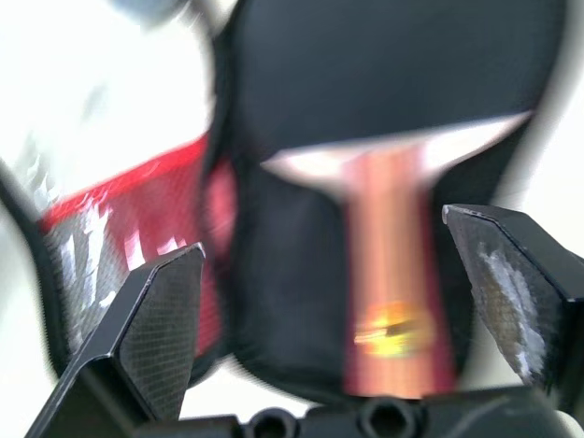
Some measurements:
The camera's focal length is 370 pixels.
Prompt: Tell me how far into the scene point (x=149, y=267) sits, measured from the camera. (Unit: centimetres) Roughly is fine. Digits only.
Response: 8

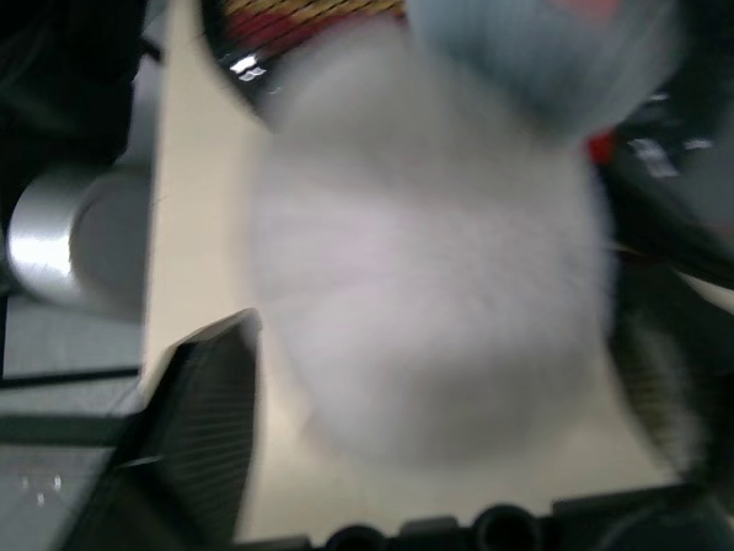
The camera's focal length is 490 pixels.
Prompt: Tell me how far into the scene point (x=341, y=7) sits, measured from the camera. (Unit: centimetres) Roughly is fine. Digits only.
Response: 14

